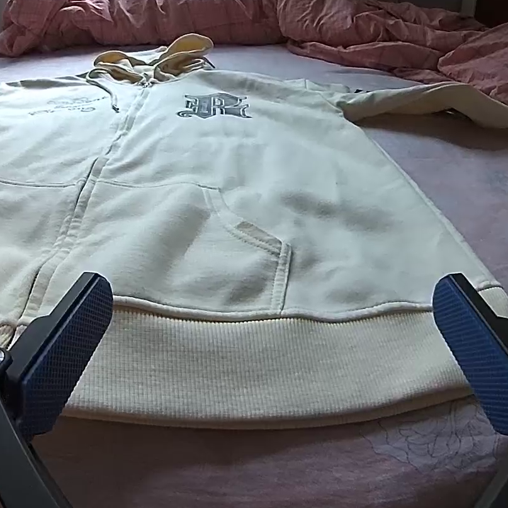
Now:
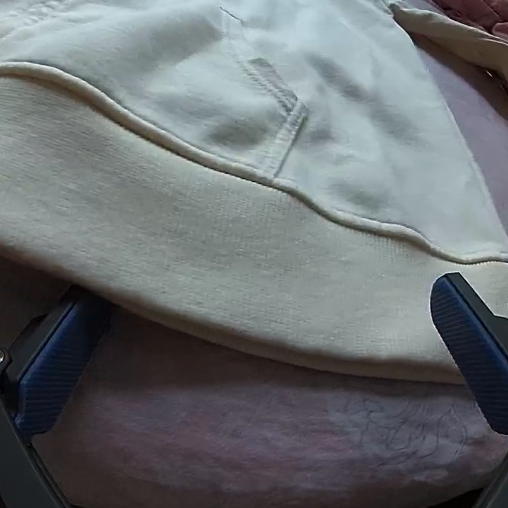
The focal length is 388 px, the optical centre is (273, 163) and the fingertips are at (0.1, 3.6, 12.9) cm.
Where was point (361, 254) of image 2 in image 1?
[362, 337]
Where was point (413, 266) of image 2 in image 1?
[407, 328]
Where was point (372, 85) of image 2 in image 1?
[340, 196]
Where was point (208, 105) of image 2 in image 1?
[218, 278]
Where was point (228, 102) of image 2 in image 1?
[232, 270]
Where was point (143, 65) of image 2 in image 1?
[163, 267]
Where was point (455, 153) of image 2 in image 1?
[425, 219]
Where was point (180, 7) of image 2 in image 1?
[169, 204]
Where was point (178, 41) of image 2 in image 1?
[179, 236]
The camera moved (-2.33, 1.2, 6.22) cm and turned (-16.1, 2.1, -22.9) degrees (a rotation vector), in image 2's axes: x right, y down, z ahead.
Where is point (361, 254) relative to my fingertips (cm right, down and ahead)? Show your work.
Match in image 1: (362, 337)
Lens distortion: large, but it has little effect on this depth
With the camera's turn undone = (362, 337) rotated by (16.1, -2.1, 22.9) degrees = (293, 236)
Disparity in x = 293 - 361 = -68 px
Pixels from centre = 293 - 273 = 20 px
Depth = (focal length · move right - pixels from centre · move ahead) / disparity = (388 · (-2.33) - 20 · 6.22) / (-68) = (-904.04 - 124.4) / (-68) = -1028.44 / (-68) = 15.1 cm
Right of the camera ≈ 3.6 cm
Down from the camera ≈ 3.7 cm
From the fingertips = (right, down, depth) - fingertips = (3.6, 3.7, 15.1) - (0.1, 3.6, 12.9) = (3.5, 0.1, 2.2) cm
If I closed now, would that point be between the fingertips? no
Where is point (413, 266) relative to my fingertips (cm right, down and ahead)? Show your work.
Match in image 1: (407, 328)
Lens distortion: large, but it has little effect on this depth
With the camera's turn undone = (407, 328) rotated by (16.1, -2.1, 22.9) degrees = (334, 244)
Disparity in x = 334 - 413 = -79 px
Pixels from centre = 334 - 273 = 61 px
Depth = (focal length · move right - pixels from centre · move ahead) / disparity = (388 · (-2.33) - 61 · 6.22) / (-79) = (-904.04 - 379.42) / (-79) = -1283.46 / (-79) = 16.2 cm
Right of the camera ≈ 6.3 cm
Down from the camera ≈ 4.6 cm
From the fingertips = (right, down, depth) - fingertips = (6.3, 4.6, 16.2) - (0.1, 3.6, 12.9) = (6.2, 1.0, 3.3) cm
If I closed now, would that point be between the fingertips? no
